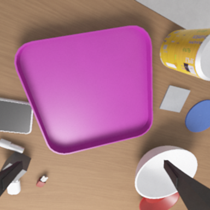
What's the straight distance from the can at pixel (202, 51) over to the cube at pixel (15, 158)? 394 mm.
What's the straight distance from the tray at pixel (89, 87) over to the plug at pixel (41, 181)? 267 mm.
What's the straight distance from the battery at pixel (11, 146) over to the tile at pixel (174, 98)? 379 mm.
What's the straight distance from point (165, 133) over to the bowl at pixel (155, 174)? 140 mm.
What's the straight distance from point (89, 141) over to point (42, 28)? 254 mm.
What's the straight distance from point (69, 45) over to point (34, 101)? 129 mm.
